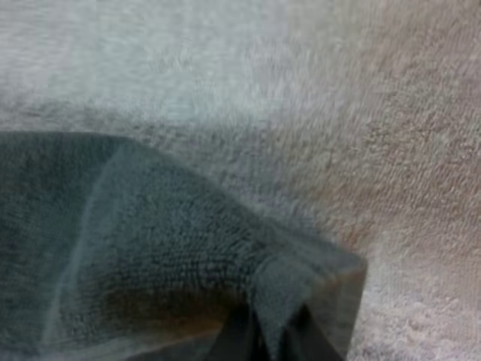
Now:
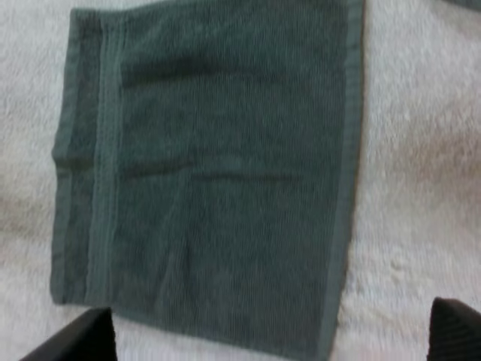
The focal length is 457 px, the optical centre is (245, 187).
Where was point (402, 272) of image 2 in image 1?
[420, 333]
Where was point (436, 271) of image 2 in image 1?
[460, 334]
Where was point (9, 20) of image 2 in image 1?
out of view
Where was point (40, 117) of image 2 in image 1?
out of view
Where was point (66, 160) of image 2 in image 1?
out of view
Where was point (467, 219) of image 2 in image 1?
out of view
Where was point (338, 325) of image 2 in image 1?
out of view
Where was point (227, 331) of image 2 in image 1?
out of view
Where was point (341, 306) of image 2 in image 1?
out of view
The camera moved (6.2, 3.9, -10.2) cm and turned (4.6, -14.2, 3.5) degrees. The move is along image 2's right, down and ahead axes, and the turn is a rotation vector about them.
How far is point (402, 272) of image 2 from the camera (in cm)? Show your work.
Match in image 1: (420, 333)
Lens distortion: small
Corrected for the turn = (420, 333) rotated by (-4.6, 14.2, -3.5) degrees = (588, 383)
Disparity in x = 588 − 402 = 186 px
Pixels from centre = 588 − 245 = 343 px
Depth = (focal length × move right − pixels from centre × move ahead) ÷ disparity = (457 × 6.2 − 343 × (-10.2)) ÷ 186 = (2833.4 − (-3498.6)) ÷ 186 = 6332 ÷ 186 = 34.0 cm
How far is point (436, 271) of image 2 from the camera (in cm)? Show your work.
Match in image 1: (460, 334)
Lens distortion: small
Corrected for the turn = (460, 334) rotated by (-4.6, 14.2, -3.5) degrees = (644, 386)
Disparity in x = 644 − 436 = 208 px
Pixels from centre = 644 − 245 = 399 px
Depth = (focal length × move right − pixels from centre × move ahead) ÷ disparity = (457 × 6.2 − 399 × (-10.2)) ÷ 208 = (2833.4 − (-4069.8)) ÷ 208 = 6903.2 ÷ 208 = 33.2 cm
